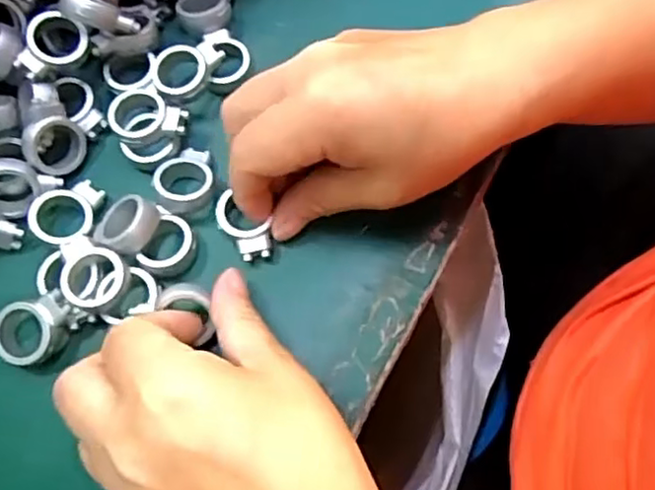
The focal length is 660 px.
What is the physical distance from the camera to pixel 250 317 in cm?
25.7

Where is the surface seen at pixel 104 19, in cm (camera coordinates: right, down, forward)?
(-9.9, -10.0, 29.4)

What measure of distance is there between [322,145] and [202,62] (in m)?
0.097

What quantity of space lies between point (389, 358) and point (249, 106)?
11.6cm

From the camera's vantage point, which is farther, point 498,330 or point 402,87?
point 498,330

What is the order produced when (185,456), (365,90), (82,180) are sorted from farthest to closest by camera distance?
(82,180) → (365,90) → (185,456)

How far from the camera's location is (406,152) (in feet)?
0.787

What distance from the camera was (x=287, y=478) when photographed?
0.203 metres

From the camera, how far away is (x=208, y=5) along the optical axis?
322 millimetres

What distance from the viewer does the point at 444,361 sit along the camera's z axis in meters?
0.418

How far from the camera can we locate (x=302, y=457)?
0.208 metres

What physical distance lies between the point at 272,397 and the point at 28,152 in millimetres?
163

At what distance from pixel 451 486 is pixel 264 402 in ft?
0.776

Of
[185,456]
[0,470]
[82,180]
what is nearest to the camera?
[185,456]

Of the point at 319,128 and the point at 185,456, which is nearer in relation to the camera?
the point at 185,456

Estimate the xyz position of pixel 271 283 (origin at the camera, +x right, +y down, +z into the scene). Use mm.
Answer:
(-24, 16, 285)

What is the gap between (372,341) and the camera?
27.5 centimetres

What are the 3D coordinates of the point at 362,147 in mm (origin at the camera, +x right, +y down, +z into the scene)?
(13, -35, 238)

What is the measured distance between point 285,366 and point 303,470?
0.128 feet

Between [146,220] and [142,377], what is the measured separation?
0.297 feet

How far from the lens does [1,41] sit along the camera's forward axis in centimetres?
29.5

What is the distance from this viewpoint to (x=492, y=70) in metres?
0.240

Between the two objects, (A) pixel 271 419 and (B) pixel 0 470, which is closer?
(A) pixel 271 419
